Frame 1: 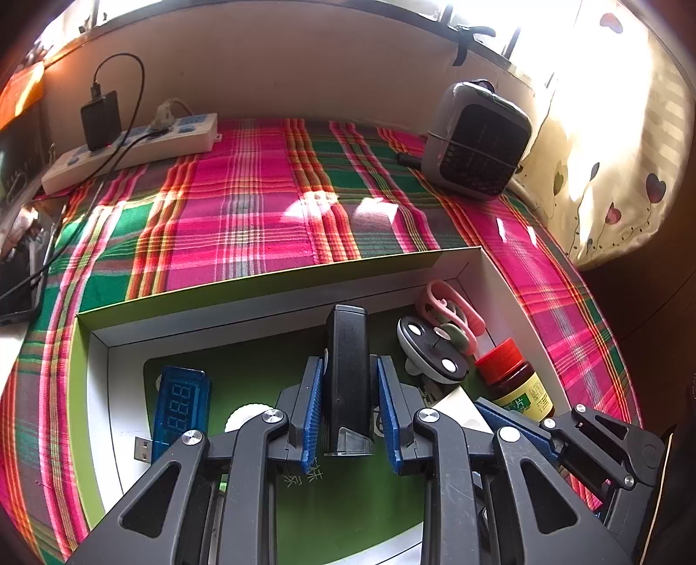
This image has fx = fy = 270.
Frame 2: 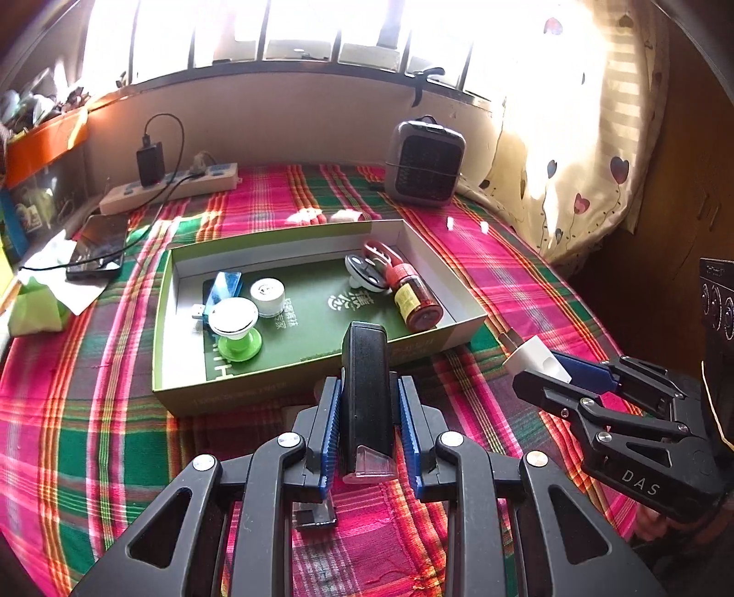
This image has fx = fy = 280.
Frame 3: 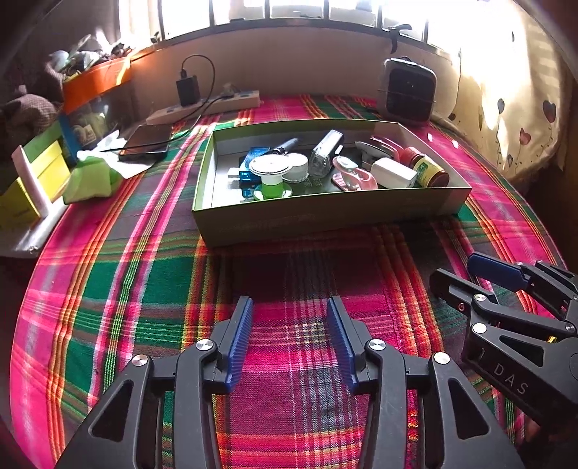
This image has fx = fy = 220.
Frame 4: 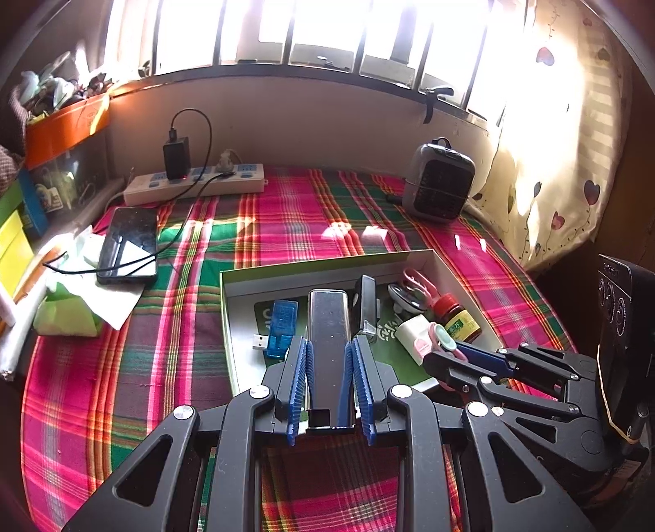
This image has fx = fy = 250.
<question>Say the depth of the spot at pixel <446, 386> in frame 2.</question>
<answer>approximately 0.202 meters</answer>
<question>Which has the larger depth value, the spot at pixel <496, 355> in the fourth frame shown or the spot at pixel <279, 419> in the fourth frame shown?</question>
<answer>the spot at pixel <496, 355> in the fourth frame shown</answer>
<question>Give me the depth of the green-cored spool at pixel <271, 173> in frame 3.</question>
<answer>approximately 0.158 meters</answer>
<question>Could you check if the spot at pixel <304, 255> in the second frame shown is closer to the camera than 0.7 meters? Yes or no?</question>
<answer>yes</answer>
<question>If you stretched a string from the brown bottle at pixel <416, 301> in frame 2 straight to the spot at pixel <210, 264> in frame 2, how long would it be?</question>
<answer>approximately 0.190 meters</answer>
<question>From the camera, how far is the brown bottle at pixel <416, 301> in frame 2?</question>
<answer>approximately 0.217 meters</answer>
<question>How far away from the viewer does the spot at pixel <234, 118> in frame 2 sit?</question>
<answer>approximately 0.399 meters</answer>
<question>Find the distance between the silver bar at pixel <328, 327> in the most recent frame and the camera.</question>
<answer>approximately 0.127 meters</answer>
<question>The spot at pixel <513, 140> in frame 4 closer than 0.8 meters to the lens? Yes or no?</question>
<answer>yes</answer>
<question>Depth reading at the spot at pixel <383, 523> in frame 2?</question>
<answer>approximately 0.128 meters</answer>
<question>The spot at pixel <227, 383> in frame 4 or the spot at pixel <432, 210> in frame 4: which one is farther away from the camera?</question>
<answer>the spot at pixel <432, 210> in frame 4</answer>
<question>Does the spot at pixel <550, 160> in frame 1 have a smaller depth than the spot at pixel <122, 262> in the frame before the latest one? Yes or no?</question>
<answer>no</answer>
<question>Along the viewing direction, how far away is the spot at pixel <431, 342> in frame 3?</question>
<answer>approximately 0.107 meters</answer>
